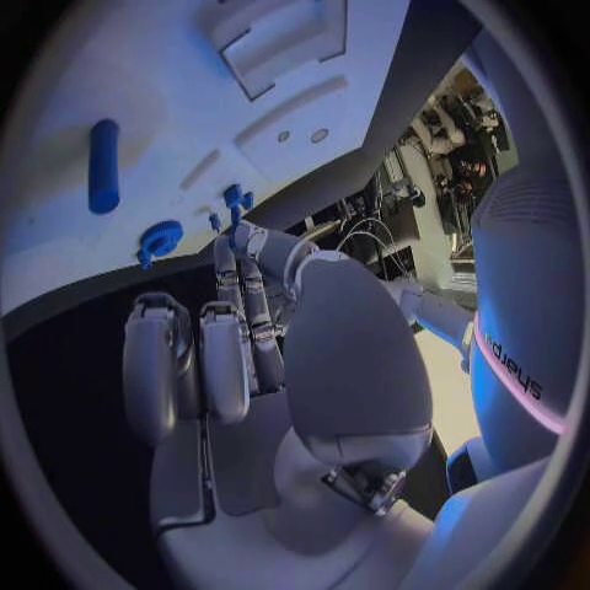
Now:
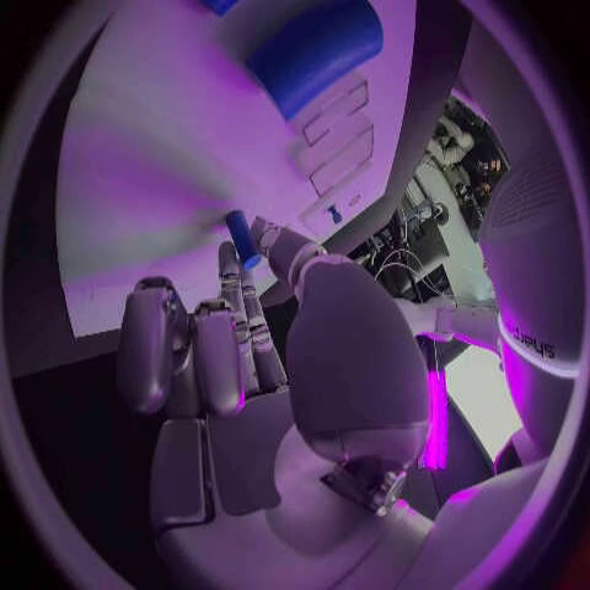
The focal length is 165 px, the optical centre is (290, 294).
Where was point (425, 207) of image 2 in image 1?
[403, 186]
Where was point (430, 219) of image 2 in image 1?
[407, 199]
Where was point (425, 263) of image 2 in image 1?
[396, 241]
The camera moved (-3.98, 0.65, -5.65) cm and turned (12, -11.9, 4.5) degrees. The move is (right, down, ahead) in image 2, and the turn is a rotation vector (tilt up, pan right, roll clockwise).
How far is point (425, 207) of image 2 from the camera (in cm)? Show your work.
Match in image 1: (403, 186)
Lens distortion: too large to triangulate
Depth ≈ 115.6 cm
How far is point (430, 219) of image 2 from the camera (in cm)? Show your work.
Match in image 1: (407, 199)
Lens distortion: too large to triangulate
Depth ≈ 119.5 cm
